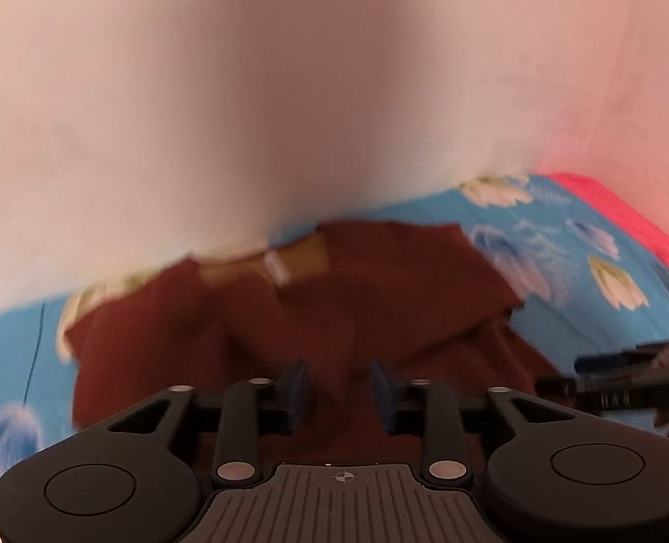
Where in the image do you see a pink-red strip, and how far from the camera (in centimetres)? [626, 217], 65.1 centimeters
